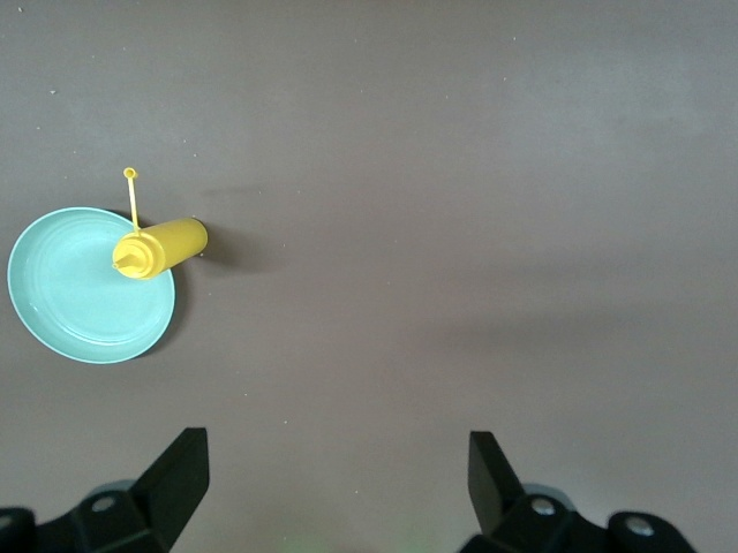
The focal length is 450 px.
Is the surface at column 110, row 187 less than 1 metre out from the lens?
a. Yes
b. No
a

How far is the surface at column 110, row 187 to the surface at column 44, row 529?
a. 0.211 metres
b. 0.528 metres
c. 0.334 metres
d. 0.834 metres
b

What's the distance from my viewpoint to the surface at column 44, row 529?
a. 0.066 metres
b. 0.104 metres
b

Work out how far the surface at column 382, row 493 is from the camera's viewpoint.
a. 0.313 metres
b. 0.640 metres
b

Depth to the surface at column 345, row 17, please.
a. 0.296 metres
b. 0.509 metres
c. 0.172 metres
b

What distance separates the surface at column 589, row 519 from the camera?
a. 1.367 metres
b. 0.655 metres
b

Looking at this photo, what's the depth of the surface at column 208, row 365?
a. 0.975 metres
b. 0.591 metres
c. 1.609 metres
b

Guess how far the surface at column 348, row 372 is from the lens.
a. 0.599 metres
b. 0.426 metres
a

